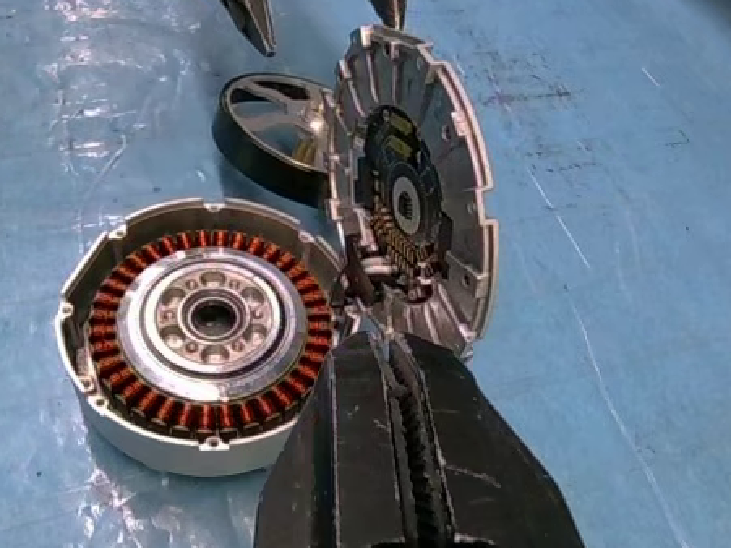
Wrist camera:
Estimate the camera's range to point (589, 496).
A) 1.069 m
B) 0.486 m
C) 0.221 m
C)
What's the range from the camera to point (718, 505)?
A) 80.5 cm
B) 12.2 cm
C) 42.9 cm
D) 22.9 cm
D)
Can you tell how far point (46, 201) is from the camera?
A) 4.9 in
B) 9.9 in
B)
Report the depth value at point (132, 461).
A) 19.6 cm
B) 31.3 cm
A)
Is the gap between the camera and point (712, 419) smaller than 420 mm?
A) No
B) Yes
B)
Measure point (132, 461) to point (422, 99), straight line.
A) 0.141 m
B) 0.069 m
A)
